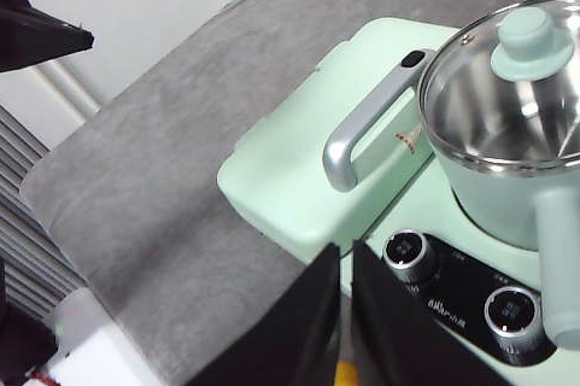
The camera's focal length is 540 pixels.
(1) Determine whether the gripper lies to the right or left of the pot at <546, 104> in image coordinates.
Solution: left
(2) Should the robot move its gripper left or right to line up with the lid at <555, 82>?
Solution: right
